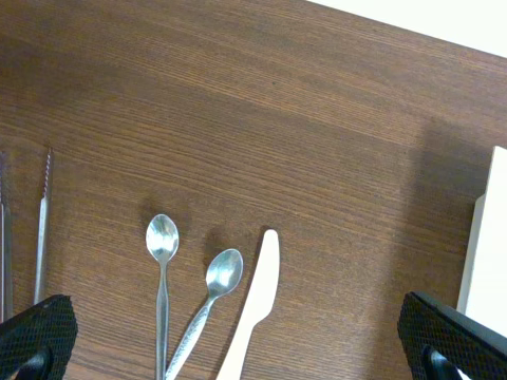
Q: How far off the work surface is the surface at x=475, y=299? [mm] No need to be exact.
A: 46 millimeters.
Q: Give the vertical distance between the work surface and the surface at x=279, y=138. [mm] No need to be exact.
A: 0 millimeters.
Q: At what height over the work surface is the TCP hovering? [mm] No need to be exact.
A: 208 millimeters.
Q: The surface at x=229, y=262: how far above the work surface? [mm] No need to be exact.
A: 21 millimeters.
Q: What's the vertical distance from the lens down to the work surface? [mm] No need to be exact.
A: 308 millimeters.
